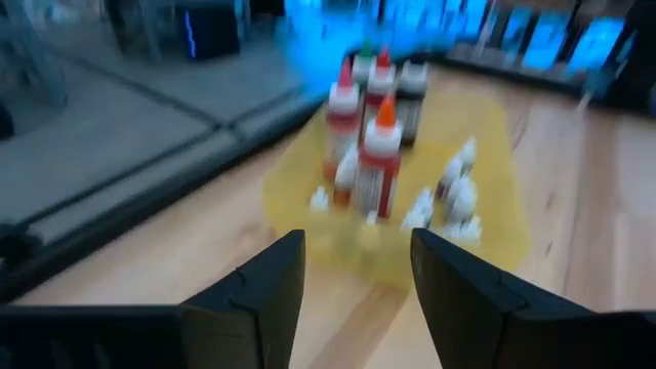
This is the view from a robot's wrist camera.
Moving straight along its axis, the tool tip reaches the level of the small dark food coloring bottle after 11.2 in.
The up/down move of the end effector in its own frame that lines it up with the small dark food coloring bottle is 1.6 in up.
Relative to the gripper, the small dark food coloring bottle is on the right.
